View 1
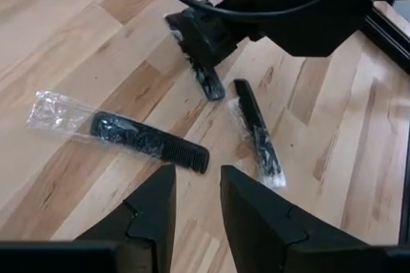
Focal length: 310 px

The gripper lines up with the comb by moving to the left.
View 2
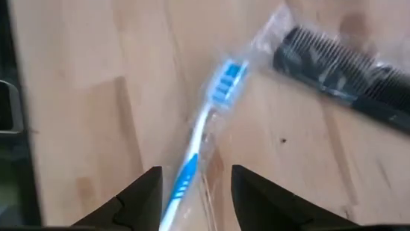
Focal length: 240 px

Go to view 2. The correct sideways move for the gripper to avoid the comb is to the left.
